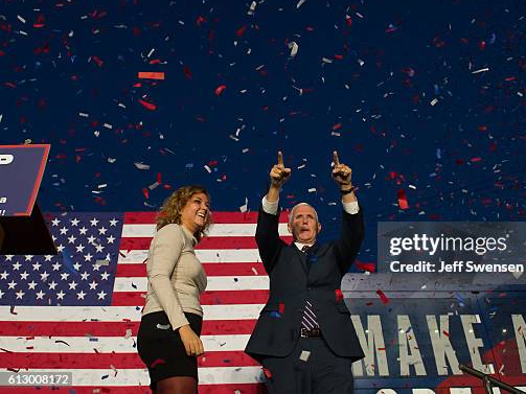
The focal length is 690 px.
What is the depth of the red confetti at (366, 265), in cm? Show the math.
Endpoints: (354, 264), (375, 268)
True span ≈ 16.9 cm
Apparent span = sqrt((375 - 354)^2 + (268 - 264)^2) = 21 px
Depth = focal length * true span / apparent span = 690 * 16.9 / 21 = 555.3 cm
